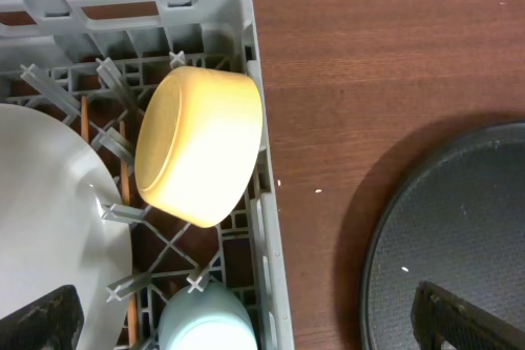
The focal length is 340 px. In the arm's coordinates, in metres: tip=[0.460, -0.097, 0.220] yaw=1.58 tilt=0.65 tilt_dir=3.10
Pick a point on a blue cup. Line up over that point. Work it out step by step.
Blue cup: at (209, 330)
Spot straight below the gripper: (239, 266)
Offset right in the picture ≈ -0.018 m
Offset up in the picture ≈ -0.034 m
Picture right, in the arm's axes = (cos(yaw), sin(yaw)) = (cos(1.58), sin(1.58)) = (-0.009, 1.000)
Picture up, in the arm's axes = (-sin(yaw), cos(yaw)) = (-1.000, -0.009)
Move = offset right × picture right + offset up × picture up = -0.018 × (-0.009, 1.000) + (-0.034) × (-1.000, -0.009) = (0.034, -0.018) m
Goal = tip + move = (0.460, -0.097) + (0.034, -0.018) = (0.494, -0.115) m
Distance to move = √(0.034² + (-0.018)²) = 0.038 m
Lined up already (within 0.02 m)? 0.038 ≥ 0.02, so no
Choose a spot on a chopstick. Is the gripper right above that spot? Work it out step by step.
Chopstick: at (84, 120)
Spot straight below the gripper: (239, 266)
Offset right in the picture ≈ -0.147 m
Offset up in the picture ≈ 0.131 m
Picture right, in the arm's axes = (cos(yaw), sin(yaw)) = (cos(1.58), sin(1.58)) = (-0.009, 1.000)
Picture up, in the arm's axes = (-sin(yaw), cos(yaw)) = (-1.000, -0.009)
Move = offset right × picture right + offset up × picture up = -0.147 × (-0.009, 1.000) + 0.131 × (-1.000, -0.009) = (-0.130, -0.148) m
Goal = tip + move = (0.460, -0.097) + (-0.130, -0.148) = (0.330, -0.245) m
Distance to move = √((-0.130)² + (-0.148)²) = 0.197 m
Lined up (within 0.02 m)? 0.197 ≥ 0.02, so no
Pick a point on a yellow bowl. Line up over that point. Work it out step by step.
Yellow bowl: at (198, 144)
Spot straight below the gripper: (239, 266)
Offset right in the picture ≈ -0.025 m
Offset up in the picture ≈ 0.074 m
Picture right, in the arm's axes = (cos(yaw), sin(yaw)) = (cos(1.58), sin(1.58)) = (-0.009, 1.000)
Picture up, in the arm's axes = (-sin(yaw), cos(yaw)) = (-1.000, -0.009)
Move = offset right × picture right + offset up × picture up = -0.025 × (-0.009, 1.000) + 0.074 × (-1.000, -0.009) = (-0.074, -0.026) m
Goal = tip + move = (0.460, -0.097) + (-0.074, -0.026) = (0.386, -0.123) m
Distance to move = √((-0.074)² + (-0.026)²) = 0.078 m
Lined up already (within 0.02 m)? 0.078 ≥ 0.02, so no
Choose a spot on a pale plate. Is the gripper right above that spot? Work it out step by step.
Pale plate: at (7, 233)
Spot straight below the gripper: (239, 266)
Offset right in the picture ≈ -0.146 m
Offset up in the picture ≈ 0.022 m
Picture right, in the arm's axes = (cos(yaw), sin(yaw)) = (cos(1.58), sin(1.58)) = (-0.009, 1.000)
Picture up, in the arm's axes = (-sin(yaw), cos(yaw)) = (-1.000, -0.009)
Move = offset right × picture right + offset up × picture up = -0.146 × (-0.009, 1.000) + 0.022 × (-1.000, -0.009) = (-0.021, -0.146) m
Goal = tip + move = (0.460, -0.097) + (-0.021, -0.146) = (0.439, -0.243) m
Distance to move = √((-0.021)² + (-0.146)²) = 0.148 m
Lined up (within 0.02 m)? 0.148 ≥ 0.02, so no
